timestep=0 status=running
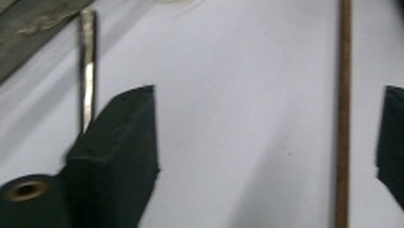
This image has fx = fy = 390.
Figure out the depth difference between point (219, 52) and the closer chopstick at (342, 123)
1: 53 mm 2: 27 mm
2: 27 mm
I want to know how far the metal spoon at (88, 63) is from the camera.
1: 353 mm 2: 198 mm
2: 198 mm
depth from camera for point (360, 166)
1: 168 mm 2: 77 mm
1: 168 mm
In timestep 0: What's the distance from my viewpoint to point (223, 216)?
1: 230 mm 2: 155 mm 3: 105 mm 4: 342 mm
2: 155 mm
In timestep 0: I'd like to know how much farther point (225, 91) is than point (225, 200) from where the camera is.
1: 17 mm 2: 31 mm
2: 31 mm
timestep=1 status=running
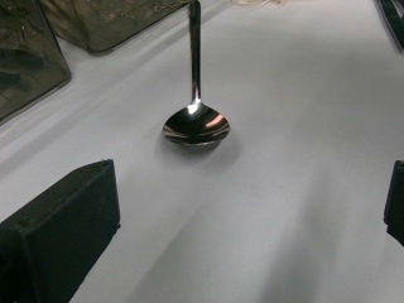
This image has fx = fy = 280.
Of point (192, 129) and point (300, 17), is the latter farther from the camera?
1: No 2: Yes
2: Yes
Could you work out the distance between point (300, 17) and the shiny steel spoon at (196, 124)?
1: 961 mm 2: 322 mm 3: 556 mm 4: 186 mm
4: 186 mm
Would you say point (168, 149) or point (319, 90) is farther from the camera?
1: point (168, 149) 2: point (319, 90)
2: point (319, 90)
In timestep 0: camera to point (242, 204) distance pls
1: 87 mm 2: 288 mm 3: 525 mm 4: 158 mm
4: 158 mm
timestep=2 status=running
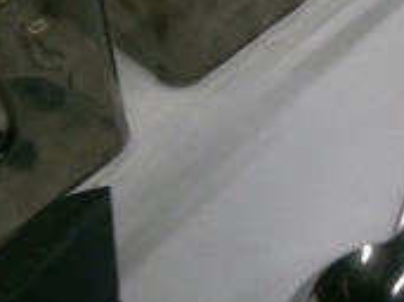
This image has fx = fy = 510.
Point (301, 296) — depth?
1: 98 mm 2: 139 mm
2: 139 mm
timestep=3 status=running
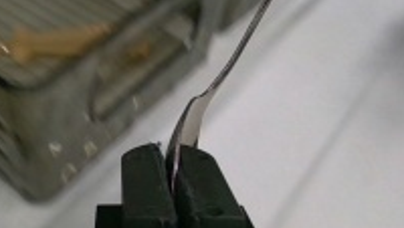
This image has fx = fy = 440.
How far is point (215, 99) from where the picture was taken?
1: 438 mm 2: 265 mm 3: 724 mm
2: 265 mm
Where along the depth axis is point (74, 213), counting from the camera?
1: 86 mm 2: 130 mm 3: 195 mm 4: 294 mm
3: 195 mm
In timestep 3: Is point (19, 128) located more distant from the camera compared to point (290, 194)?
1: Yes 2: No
2: No
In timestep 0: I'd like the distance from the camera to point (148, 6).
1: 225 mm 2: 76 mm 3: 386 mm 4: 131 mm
1: 225 mm
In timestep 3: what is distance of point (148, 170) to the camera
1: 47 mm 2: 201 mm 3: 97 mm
3: 97 mm
